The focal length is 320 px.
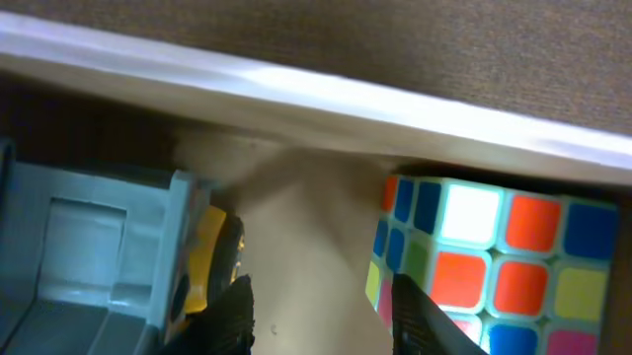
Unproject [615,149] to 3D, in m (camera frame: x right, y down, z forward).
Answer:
(0.052, -0.005, 0.054)

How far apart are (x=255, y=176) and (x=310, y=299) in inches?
2.44

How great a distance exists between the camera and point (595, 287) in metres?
0.09

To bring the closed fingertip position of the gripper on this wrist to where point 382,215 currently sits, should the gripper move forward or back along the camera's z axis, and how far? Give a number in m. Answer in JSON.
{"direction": "forward", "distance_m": 0.047}

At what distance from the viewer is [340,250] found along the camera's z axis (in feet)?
0.48

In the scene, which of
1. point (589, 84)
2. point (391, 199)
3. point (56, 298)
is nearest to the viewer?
point (56, 298)

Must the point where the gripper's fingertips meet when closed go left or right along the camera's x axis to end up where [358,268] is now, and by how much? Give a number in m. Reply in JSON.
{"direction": "right", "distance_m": 0.021}

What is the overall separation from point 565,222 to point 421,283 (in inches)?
1.78

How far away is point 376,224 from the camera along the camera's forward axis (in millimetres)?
147

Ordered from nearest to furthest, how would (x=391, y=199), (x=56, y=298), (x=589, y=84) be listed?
(x=56, y=298) → (x=391, y=199) → (x=589, y=84)

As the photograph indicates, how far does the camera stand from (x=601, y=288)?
0.09 meters

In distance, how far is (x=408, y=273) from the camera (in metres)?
0.10

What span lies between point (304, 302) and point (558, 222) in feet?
0.34

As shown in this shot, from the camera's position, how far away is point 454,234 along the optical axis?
8.9 cm

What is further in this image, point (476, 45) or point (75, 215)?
point (476, 45)

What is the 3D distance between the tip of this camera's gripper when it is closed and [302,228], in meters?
0.05

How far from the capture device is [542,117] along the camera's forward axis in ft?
0.51

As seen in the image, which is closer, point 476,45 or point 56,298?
point 56,298

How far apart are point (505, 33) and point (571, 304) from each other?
12.3 cm

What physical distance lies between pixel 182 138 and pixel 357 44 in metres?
0.09

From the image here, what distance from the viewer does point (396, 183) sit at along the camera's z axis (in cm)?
13.1

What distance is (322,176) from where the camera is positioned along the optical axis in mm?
145

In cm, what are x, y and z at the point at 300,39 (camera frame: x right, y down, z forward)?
(-0.6, -6.2, 14.5)

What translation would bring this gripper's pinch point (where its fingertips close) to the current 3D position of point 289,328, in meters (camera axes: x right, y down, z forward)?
(-0.011, 0.035, 0.052)

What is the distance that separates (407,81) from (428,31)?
0.084 feet

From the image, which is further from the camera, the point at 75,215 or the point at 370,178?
the point at 370,178

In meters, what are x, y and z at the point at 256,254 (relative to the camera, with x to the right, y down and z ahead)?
(-0.026, 0.036, 0.145)
